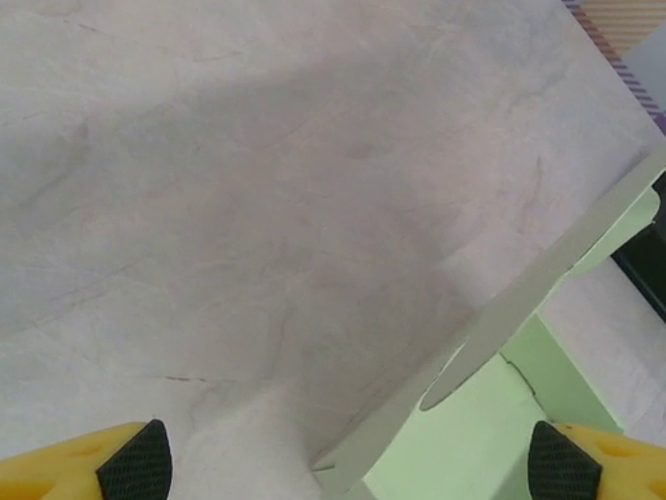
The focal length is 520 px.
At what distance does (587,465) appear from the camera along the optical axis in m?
0.072

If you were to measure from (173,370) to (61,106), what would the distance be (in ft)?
0.485

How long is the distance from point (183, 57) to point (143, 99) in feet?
0.146

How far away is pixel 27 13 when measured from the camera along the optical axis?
28.2 cm

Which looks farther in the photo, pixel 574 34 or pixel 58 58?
pixel 574 34

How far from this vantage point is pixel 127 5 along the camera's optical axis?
0.315m

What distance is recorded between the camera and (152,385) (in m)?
0.229

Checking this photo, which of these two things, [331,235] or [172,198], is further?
[331,235]

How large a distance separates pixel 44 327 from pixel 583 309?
35.0 cm

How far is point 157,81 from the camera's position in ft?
0.987

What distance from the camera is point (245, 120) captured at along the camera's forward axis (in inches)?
12.48

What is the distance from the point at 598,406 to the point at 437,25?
339 millimetres

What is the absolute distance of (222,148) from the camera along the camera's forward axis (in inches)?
11.84

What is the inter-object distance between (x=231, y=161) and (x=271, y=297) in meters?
0.084

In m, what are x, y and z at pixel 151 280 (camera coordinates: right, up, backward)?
(-0.087, -0.015, -0.249)

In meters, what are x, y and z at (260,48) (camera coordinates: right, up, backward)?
(-0.048, 0.135, -0.349)

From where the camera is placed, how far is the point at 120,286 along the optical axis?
0.242 metres

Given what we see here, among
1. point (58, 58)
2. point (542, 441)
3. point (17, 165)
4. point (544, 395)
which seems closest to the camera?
point (542, 441)

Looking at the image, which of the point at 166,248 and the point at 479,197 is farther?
the point at 479,197

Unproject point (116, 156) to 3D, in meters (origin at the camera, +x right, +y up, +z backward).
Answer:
(-0.111, 0.048, -0.269)

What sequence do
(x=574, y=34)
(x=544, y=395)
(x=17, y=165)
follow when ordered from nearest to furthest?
(x=17, y=165) → (x=544, y=395) → (x=574, y=34)

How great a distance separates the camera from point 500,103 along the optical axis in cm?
45.1
